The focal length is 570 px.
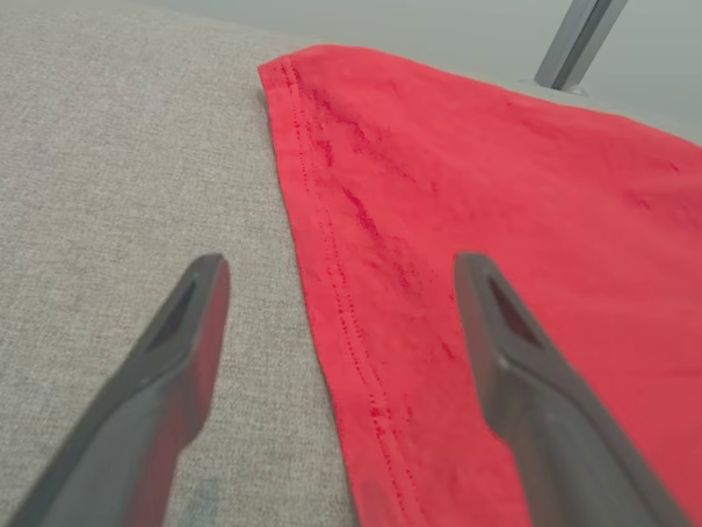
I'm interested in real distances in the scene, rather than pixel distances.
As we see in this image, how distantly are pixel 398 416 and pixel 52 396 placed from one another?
10.5cm

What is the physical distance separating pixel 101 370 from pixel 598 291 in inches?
7.09

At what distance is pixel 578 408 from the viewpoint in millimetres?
75

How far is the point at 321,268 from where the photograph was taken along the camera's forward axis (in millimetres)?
224

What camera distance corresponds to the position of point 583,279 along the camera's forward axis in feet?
0.753

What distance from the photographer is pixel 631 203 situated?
290 mm

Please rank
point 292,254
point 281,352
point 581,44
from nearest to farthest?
point 281,352
point 292,254
point 581,44

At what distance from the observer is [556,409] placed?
76mm

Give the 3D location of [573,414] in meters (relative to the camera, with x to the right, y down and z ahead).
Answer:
(0.028, 0.019, 0.075)

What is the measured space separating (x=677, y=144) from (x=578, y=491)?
296mm

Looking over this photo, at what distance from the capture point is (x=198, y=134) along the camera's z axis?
0.896ft

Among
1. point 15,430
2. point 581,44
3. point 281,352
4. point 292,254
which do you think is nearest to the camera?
point 15,430

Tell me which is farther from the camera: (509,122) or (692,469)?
(509,122)

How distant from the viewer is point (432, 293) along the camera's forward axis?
217 millimetres

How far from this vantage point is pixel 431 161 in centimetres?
25.6

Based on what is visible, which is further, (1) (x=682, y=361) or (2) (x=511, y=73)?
(2) (x=511, y=73)

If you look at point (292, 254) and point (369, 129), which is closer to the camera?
point (292, 254)

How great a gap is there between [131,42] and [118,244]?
17.7 cm

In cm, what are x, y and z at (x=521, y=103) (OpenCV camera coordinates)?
(9.2, -8.5, 30.2)

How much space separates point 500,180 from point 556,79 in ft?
1.729

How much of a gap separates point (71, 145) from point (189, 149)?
0.051 meters

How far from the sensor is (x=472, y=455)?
0.178 m

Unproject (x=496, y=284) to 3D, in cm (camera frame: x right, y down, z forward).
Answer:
(2.4, 0.4, 9.6)
